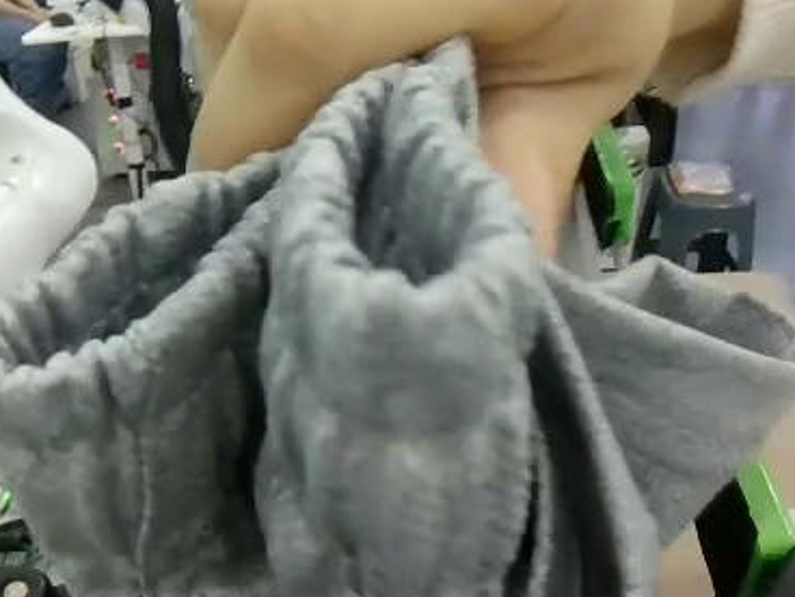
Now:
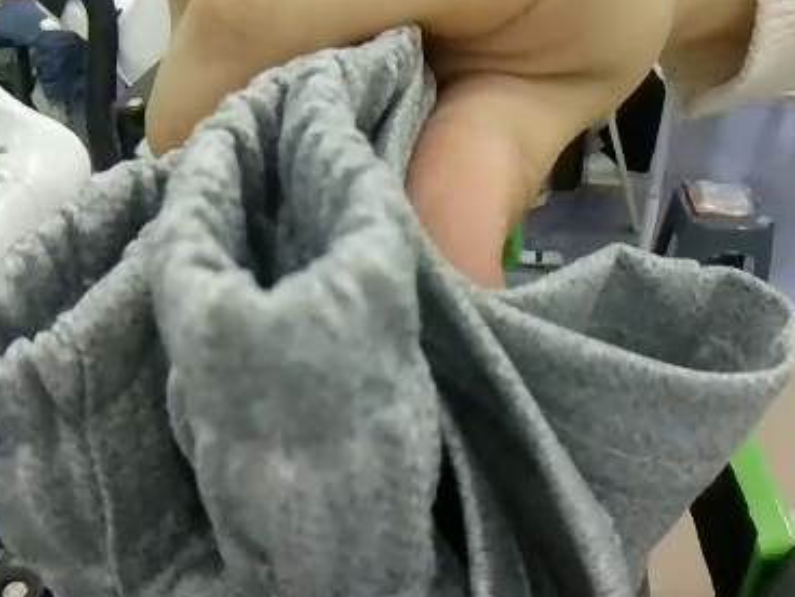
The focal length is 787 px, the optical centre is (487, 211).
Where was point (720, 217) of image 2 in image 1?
[702, 196]
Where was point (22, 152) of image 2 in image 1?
[33, 162]
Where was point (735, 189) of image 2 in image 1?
[716, 168]
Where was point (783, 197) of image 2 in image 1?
[762, 173]
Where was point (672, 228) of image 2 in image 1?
[655, 208]
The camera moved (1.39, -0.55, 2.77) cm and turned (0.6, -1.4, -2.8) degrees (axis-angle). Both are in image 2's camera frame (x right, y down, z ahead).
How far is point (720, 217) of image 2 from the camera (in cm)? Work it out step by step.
Same point in image 1: (702, 196)
Lens distortion: small
Corrected for the turn = (702, 196) rotated by (-0.6, 1.4, 2.8) degrees = (723, 215)
Parallax in x = 723 - 720 = 3 px, too small to triangulate
Depth: about 205.3 cm
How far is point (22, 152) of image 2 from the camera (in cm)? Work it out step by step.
Same point in image 1: (33, 162)
Lens distortion: too large to triangulate
Depth: about 62.0 cm
